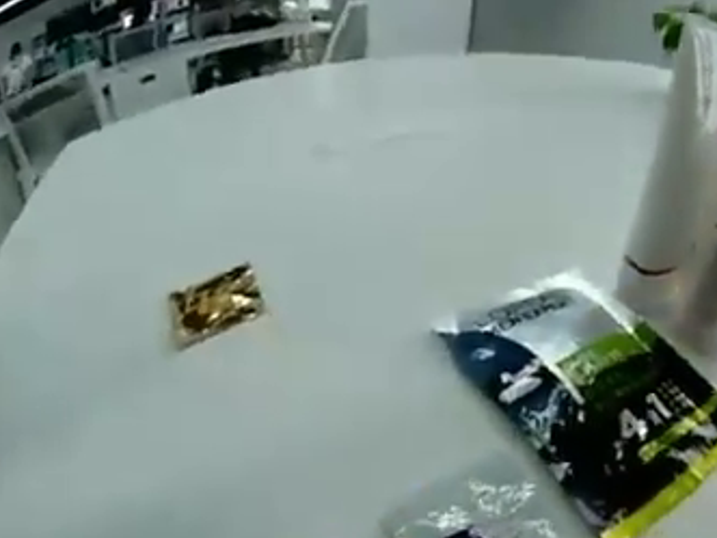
**the depth at the white round table at (331,165) (cm)? No need to be exact.**
47 cm

**The tall white tube at (679,143) and the spot at (253,109): which one is nearer to the camera?**
The tall white tube at (679,143)

**What's the distance to the dark blue-green packet at (597,402) from the camera position (cm)? No need to be exact.**
20 cm

**Checking: how far is the gold foil packet at (214,303) from my camera right now (cm)? No need to be exact.**
30 cm

**how far the dark blue-green packet at (597,402) from the white round table at (331,165)
Use cm. No need to be exact.**
36 cm

**Can you tell how far the spot at (573,31) is from the camera (cm)? No need to be exact.**
257 cm

**Estimate how far from the lens the spot at (316,232) is. Use cm. No need to be exact.**
36 cm

**The tall white tube at (679,143) is how far from the spot at (253,109) (cm)? No need to be exact.**
68 cm

